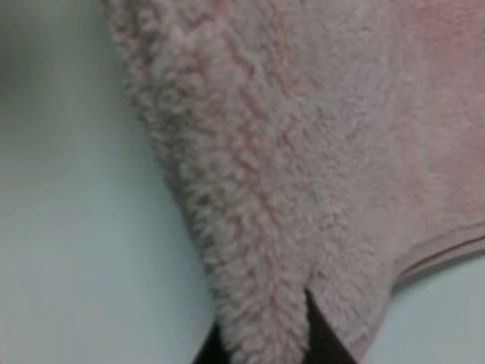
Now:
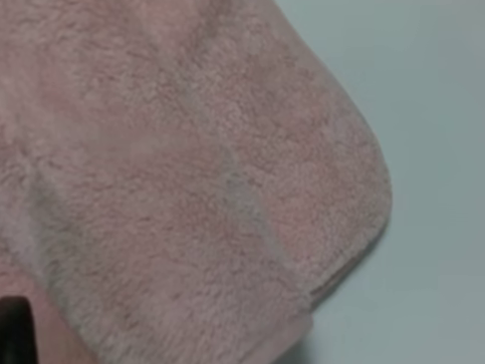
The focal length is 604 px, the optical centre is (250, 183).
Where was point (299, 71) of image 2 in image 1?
out of view
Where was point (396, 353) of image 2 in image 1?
out of view
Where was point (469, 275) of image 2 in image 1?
out of view
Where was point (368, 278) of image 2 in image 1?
out of view
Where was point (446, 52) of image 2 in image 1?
out of view
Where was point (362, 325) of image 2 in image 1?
out of view
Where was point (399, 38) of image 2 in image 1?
out of view
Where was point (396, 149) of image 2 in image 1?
out of view
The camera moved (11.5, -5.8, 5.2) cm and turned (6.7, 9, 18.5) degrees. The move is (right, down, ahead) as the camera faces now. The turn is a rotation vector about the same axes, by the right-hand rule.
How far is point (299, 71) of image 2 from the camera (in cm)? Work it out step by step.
Same point in image 1: out of view, so can't triangulate
Estimated depth ≈ 23.0 cm
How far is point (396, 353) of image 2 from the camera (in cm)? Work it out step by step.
Same point in image 1: out of view, so can't triangulate
Estimated depth ≈ 24.4 cm
